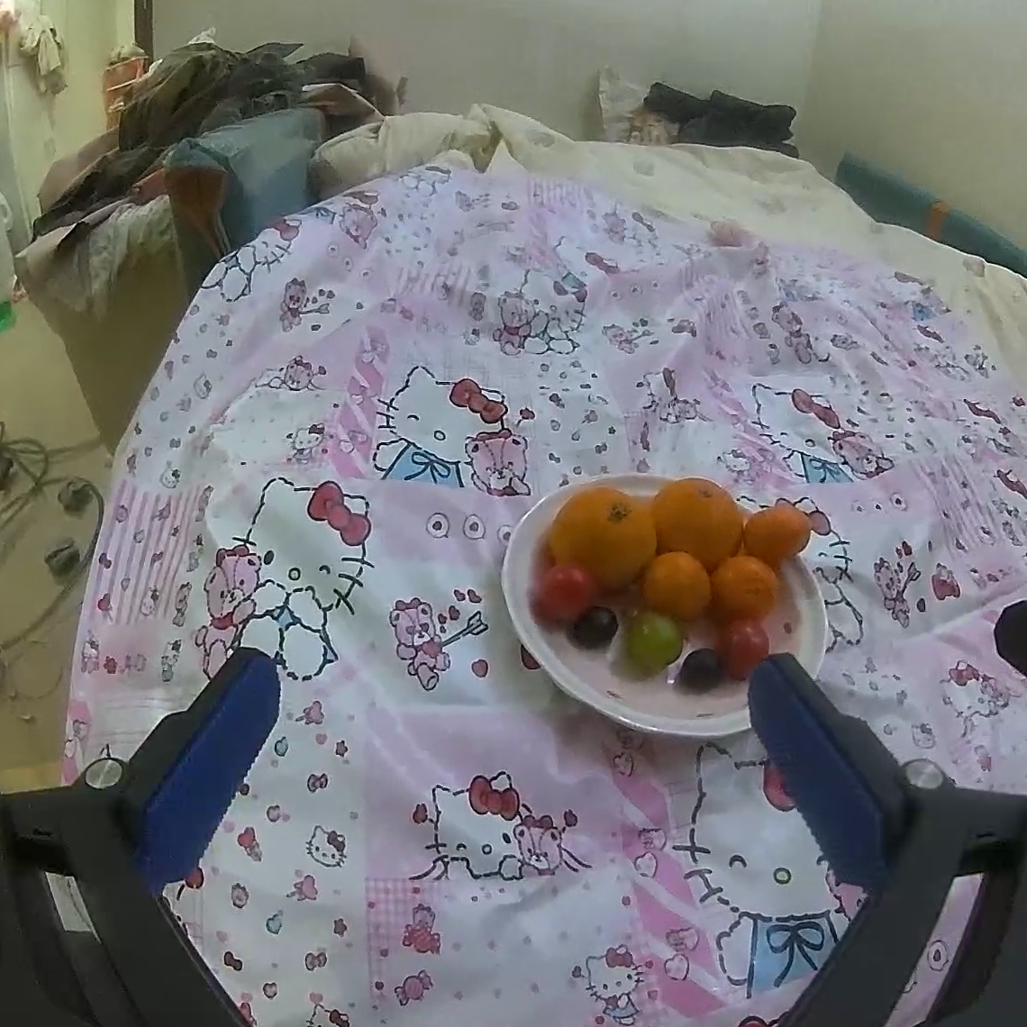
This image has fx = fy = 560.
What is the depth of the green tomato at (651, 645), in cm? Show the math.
Real size ≈ 3.2 cm
Edges: (640, 670), (664, 616)
Size in the image = √((664 − 640)² + (670 − 616)²) = 59 px
Depth = focal length × real size / size in the image = 560 × 3.2 / 59 = 30.4 cm
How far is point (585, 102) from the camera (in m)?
1.337
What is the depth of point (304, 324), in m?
0.457
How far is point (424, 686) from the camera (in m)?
0.261
